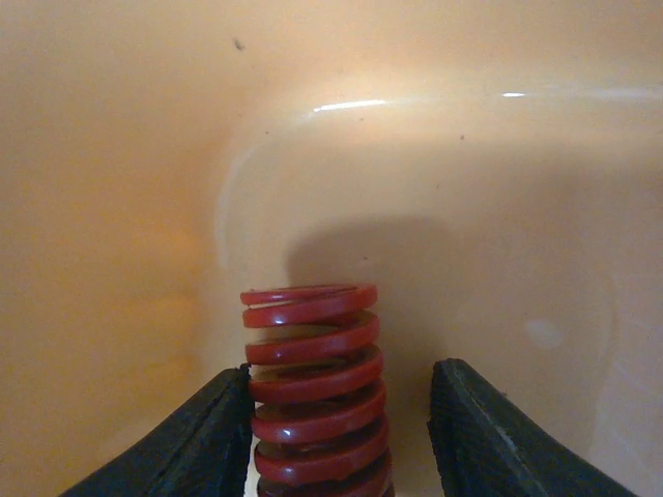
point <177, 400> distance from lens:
94 mm
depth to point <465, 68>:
86 mm
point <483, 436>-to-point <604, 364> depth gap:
21 mm
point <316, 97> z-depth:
94 mm
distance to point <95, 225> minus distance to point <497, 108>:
-22 mm
